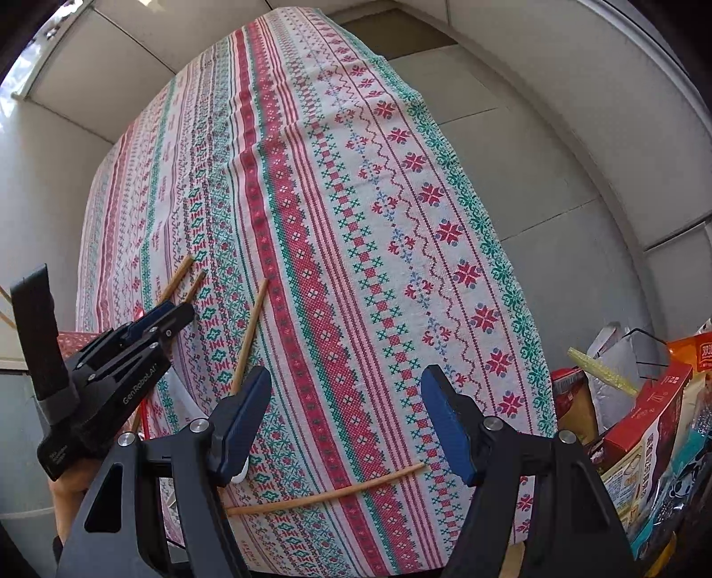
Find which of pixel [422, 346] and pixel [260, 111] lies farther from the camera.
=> As for pixel [422, 346] and pixel [260, 111], the farther away is pixel [260, 111].
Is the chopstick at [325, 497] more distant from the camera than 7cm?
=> yes
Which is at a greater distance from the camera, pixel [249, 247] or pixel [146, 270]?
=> Between pixel [146, 270] and pixel [249, 247], the one that lies farther from the camera is pixel [146, 270].
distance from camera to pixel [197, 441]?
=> Pixel [197, 441] has a depth from the camera of 6.6cm.
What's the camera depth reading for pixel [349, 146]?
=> In camera coordinates, pixel [349, 146] has a depth of 18.6cm.
